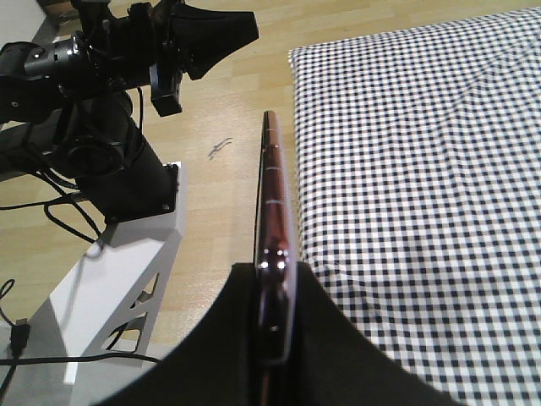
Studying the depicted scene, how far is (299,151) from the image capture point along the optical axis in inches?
37.62

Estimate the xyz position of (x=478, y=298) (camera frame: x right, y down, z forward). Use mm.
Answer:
(324, 169, 662)

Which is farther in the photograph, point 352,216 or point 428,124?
point 428,124

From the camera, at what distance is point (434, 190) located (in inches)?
31.44

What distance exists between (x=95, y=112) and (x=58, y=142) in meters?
0.041

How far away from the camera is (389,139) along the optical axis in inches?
35.25

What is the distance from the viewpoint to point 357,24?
79.85 inches

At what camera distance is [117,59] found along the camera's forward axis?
0.364m

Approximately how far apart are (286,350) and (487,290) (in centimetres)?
67.9

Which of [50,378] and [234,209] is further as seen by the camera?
[234,209]

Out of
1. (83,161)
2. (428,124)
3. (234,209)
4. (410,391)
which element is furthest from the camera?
(234,209)

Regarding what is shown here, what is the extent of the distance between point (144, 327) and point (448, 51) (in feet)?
3.053

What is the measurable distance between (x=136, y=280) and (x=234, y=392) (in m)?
0.459

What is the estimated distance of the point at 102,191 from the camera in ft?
1.350

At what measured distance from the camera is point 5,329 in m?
0.464

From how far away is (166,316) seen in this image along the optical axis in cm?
132.9

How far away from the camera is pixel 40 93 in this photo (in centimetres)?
36.6

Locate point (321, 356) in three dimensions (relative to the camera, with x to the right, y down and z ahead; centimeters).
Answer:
(0.9, 3.0, 7.5)

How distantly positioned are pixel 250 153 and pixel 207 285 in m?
0.564

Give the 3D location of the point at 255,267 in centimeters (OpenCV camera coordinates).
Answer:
(-0.4, 2.0, 10.5)

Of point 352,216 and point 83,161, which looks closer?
point 83,161

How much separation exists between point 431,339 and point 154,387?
2.188 feet

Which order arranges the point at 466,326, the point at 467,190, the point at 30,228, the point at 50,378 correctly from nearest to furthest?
the point at 50,378
the point at 466,326
the point at 467,190
the point at 30,228
